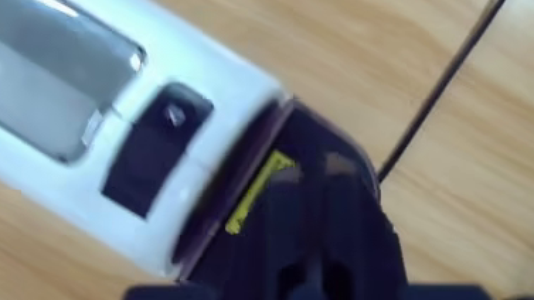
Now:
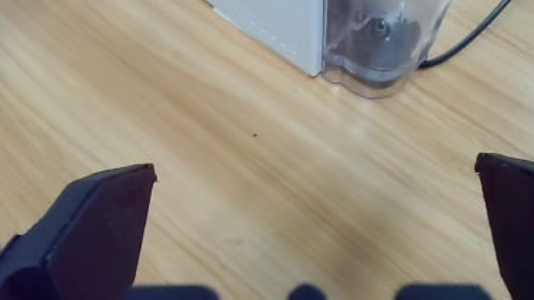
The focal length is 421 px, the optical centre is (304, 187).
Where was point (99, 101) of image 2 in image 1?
out of view
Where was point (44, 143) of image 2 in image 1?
out of view
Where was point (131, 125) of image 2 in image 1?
out of view
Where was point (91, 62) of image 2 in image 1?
out of view
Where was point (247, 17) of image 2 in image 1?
hidden
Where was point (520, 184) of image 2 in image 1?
on the gripper
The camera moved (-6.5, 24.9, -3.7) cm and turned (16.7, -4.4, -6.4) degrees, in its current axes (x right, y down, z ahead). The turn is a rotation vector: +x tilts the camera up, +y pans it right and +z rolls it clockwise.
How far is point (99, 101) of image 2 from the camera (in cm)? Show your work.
Match in image 1: out of view, so can't triangulate
Depth ≈ 36.4 cm
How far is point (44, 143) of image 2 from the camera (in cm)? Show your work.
Match in image 1: out of view, so can't triangulate
Depth ≈ 35.0 cm
